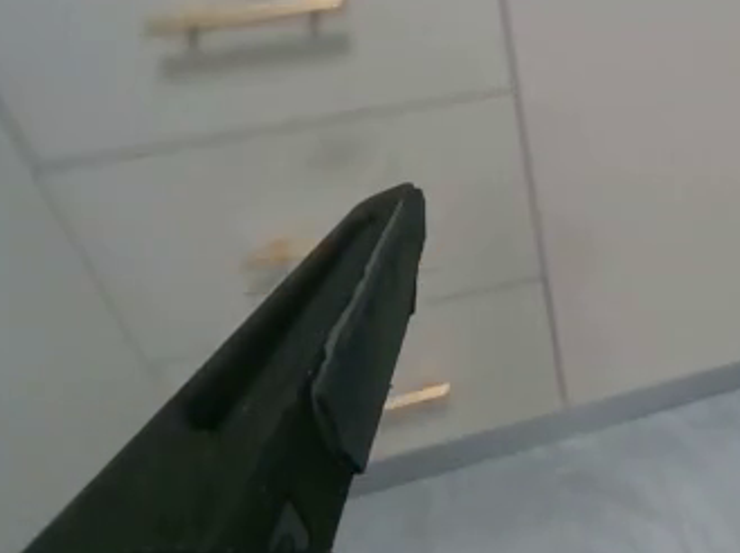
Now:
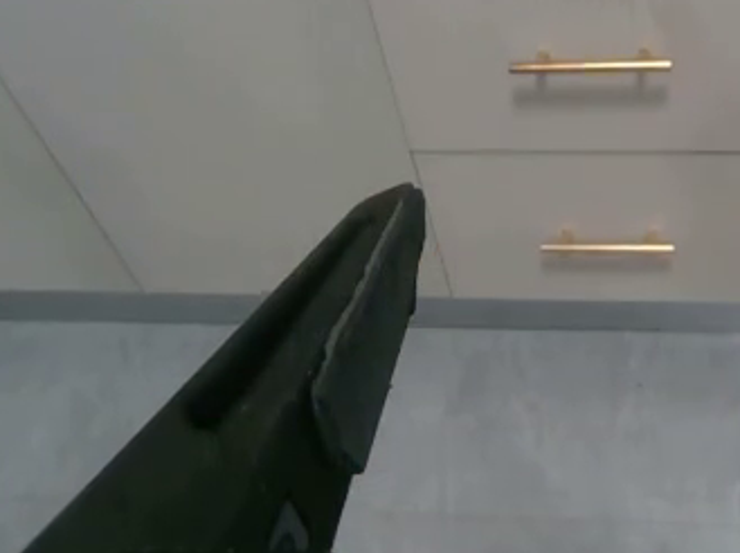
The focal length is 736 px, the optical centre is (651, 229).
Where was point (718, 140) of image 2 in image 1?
[468, 280]
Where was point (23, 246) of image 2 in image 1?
out of view
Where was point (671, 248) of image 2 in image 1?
[448, 387]
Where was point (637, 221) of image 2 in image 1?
[409, 372]
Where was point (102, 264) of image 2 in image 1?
out of view
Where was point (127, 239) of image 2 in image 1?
out of view
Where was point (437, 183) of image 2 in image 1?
hidden
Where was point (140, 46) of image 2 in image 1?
out of view
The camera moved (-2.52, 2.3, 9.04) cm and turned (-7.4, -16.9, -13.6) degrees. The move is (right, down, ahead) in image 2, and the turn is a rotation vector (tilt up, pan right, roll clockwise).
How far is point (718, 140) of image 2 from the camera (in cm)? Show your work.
In image 1: (468, 280)
Lens distortion: small
Corrected for the turn = (468, 280) rotated by (7.4, 16.9, 13.6) degrees = (691, 167)
Disparity in x = 691 − 718 = -27 px
Pixels from centre = 691 − 651 = 40 px
Depth = (focal length × move right − pixels from centre × move ahead) / disparity = (736 × (-2.52) − 40 × 9.04) / (-27) = (-1854.72 − 361.6) / (-27) = -2216.32 / (-27) = 82.1 cm
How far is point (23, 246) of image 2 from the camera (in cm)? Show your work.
In image 1: out of view, so can't triangulate
Estimated depth ≈ 94.4 cm
